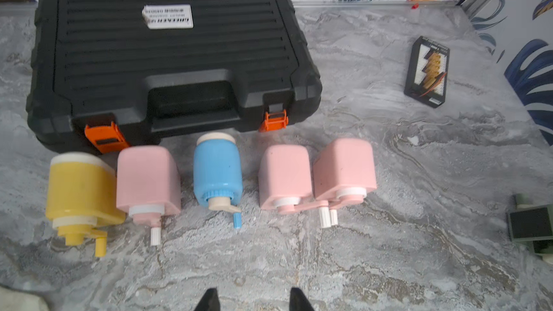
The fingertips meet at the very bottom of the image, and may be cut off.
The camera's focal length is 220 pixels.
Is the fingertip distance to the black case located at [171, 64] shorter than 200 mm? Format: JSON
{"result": false}
